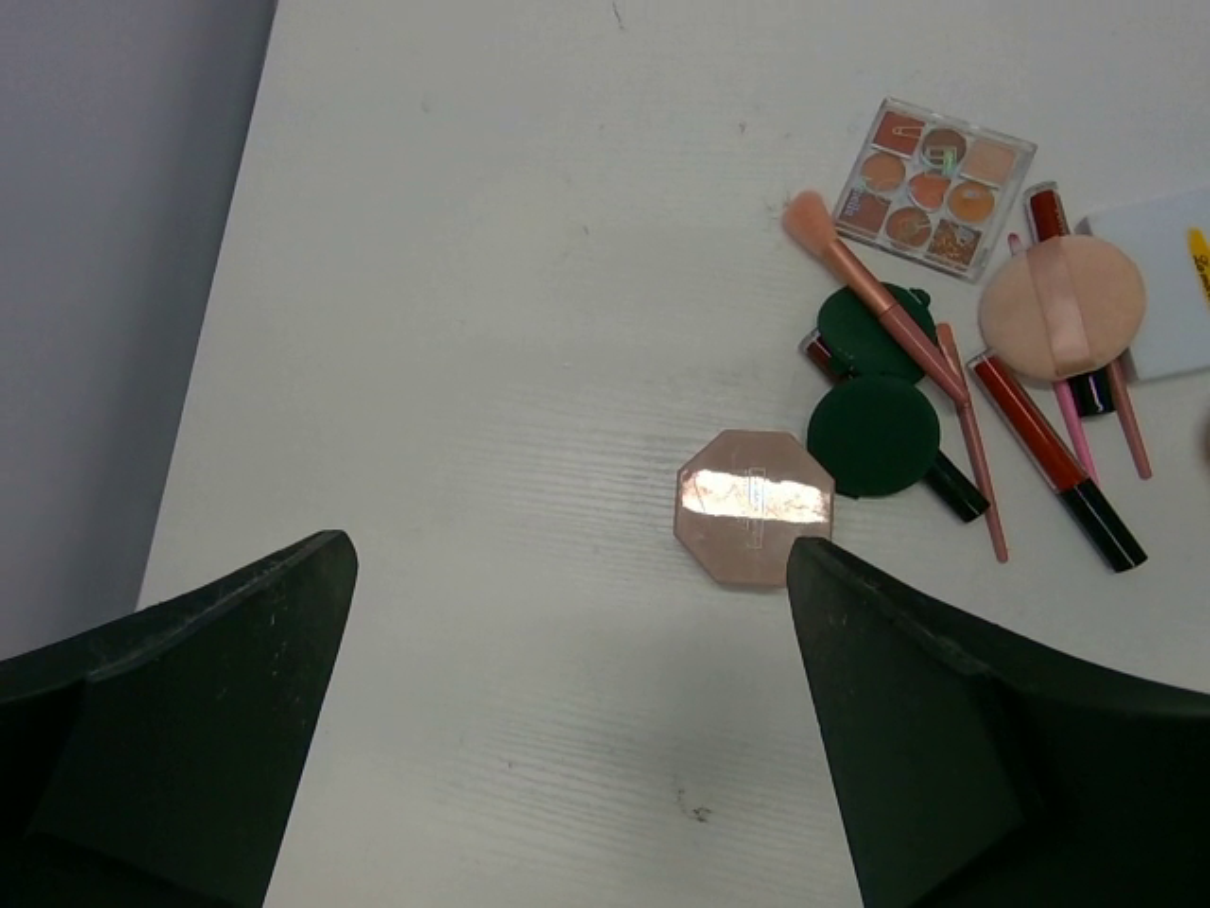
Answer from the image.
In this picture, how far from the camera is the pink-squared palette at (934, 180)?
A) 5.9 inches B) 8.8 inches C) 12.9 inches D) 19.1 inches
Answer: C
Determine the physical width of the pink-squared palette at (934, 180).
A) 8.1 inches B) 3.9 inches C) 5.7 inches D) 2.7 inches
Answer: D
